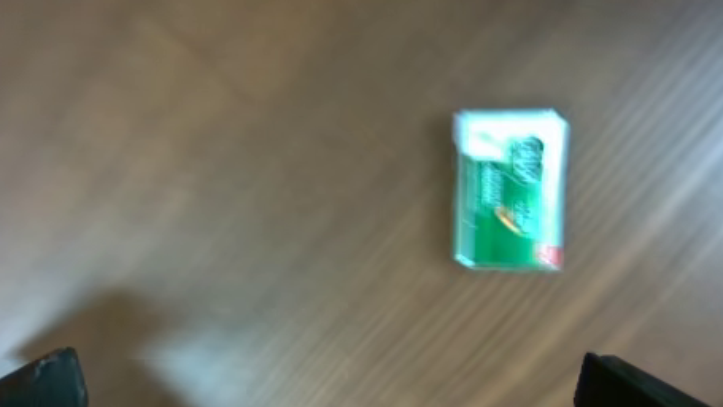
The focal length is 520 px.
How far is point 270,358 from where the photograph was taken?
0.35 meters

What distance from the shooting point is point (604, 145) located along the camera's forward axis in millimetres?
321

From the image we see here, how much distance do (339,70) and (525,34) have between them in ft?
0.39

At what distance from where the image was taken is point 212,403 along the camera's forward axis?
0.35 m

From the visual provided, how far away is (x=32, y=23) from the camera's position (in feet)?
1.13

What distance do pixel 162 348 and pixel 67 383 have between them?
287 millimetres

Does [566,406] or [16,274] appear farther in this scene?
[16,274]

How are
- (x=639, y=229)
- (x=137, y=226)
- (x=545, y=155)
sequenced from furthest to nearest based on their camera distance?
(x=137, y=226) > (x=639, y=229) > (x=545, y=155)

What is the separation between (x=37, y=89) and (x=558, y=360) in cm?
39.4

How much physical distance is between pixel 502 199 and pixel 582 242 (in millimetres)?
65

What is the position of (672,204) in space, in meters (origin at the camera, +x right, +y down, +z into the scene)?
(0.190, 0.000, 0.321)

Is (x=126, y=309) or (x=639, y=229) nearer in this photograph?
(x=639, y=229)

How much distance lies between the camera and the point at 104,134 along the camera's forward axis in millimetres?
346

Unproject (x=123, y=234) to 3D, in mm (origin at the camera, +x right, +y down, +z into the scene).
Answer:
(-164, 21, 349)

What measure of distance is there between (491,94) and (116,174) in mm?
255

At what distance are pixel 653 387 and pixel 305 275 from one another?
276 millimetres

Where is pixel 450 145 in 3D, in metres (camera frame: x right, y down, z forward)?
(0.056, -0.037, 0.328)

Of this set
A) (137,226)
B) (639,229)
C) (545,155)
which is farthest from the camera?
(137,226)

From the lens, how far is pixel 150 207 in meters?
0.35

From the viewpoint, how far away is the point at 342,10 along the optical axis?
1.076 ft

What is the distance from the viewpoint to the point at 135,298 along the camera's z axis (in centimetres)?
35.1

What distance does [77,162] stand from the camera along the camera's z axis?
34.9cm
